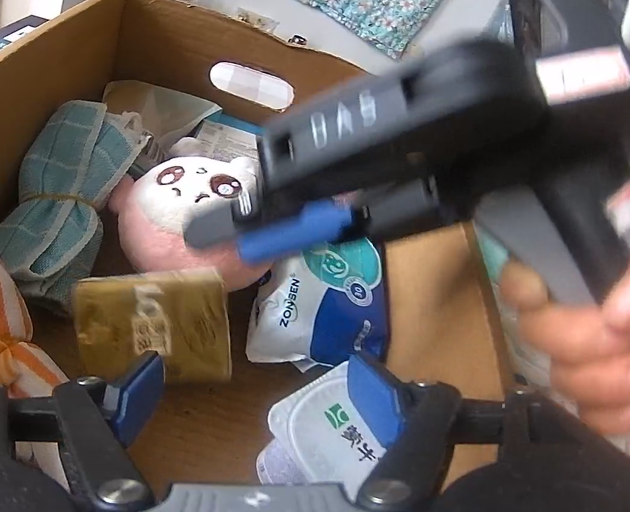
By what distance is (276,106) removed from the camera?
0.394m

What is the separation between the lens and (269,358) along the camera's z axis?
0.231 m

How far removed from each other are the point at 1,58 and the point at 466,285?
0.268 meters

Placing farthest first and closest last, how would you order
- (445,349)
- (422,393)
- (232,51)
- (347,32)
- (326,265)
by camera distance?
1. (347,32)
2. (232,51)
3. (326,265)
4. (445,349)
5. (422,393)

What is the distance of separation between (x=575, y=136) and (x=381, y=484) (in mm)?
117

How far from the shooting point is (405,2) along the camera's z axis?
1.544m

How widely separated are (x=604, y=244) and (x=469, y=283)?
0.305 feet

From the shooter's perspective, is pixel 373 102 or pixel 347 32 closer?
pixel 373 102

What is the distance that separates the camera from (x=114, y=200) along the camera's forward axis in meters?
0.249

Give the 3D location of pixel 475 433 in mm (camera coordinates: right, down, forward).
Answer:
(36, 38, 90)

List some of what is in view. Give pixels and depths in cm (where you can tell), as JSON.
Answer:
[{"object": "teal cloth roll", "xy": [64, 206], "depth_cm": 22.5}, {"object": "gold packet", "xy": [155, 320]}, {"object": "white tub", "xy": [324, 441], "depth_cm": 17.8}]

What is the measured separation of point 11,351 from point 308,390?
13.2 cm

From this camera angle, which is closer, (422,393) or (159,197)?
(422,393)

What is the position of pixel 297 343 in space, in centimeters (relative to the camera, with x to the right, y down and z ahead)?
(-0.9, 4.6, 23.4)

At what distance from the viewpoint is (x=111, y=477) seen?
2.37 inches

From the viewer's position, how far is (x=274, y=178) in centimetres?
13.7

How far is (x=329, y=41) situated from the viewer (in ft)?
5.588

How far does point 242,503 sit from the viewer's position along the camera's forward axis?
0.189 ft
